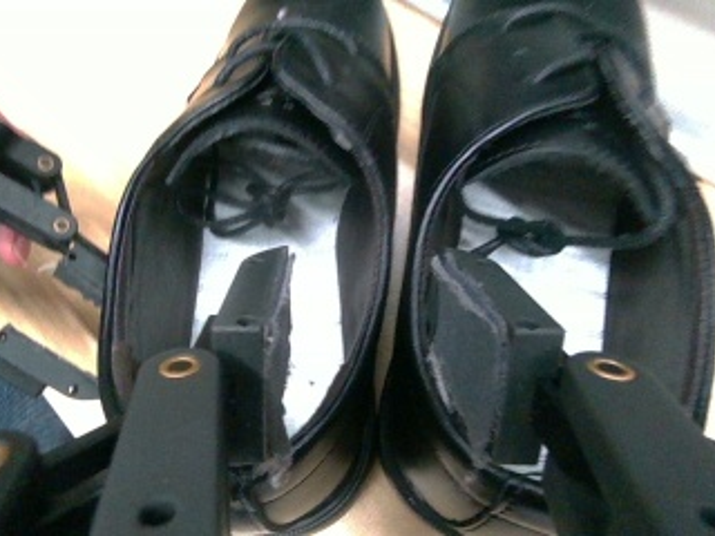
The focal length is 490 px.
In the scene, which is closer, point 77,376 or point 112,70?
point 77,376

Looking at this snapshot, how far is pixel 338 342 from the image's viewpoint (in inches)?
8.16

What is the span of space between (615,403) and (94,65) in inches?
12.42

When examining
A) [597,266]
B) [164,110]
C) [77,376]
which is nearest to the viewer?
[77,376]

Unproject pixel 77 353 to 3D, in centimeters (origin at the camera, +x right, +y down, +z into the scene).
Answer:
(-12.9, 4.0, 21.2)

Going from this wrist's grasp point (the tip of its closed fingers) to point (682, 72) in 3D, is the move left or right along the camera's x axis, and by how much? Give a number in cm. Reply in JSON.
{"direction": "right", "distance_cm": 16.9}

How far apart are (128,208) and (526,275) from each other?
6.37 inches

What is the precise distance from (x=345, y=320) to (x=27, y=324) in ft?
0.50

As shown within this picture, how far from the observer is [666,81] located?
0.864 feet

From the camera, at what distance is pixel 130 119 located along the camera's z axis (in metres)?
0.26

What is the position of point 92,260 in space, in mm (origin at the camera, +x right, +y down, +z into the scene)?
(-93, -3, 163)

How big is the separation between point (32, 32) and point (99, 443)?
0.33 m

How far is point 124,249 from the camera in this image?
0.485 ft

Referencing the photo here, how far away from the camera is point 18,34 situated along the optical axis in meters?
0.29

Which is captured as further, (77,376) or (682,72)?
(682,72)

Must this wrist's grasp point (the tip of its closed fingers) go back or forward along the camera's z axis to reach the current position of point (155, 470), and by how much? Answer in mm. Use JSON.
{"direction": "back", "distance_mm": 63}

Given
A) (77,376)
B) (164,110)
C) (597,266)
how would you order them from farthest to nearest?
(164,110) > (597,266) > (77,376)

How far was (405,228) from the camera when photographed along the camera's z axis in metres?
0.23

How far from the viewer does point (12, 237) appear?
0.543 ft

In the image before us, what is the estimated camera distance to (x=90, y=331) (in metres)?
0.22

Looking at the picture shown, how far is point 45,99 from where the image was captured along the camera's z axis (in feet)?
0.88

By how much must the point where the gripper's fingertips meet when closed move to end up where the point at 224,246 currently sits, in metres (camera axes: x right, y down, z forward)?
(-0.059, -0.016, 0.101)

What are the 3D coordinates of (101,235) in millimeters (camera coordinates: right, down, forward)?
(-129, -16, 235)

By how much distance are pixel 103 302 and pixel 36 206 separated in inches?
1.64

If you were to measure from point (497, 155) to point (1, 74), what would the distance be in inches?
11.74

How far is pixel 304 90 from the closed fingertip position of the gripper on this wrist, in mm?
72

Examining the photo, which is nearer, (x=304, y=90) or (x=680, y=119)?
(x=304, y=90)
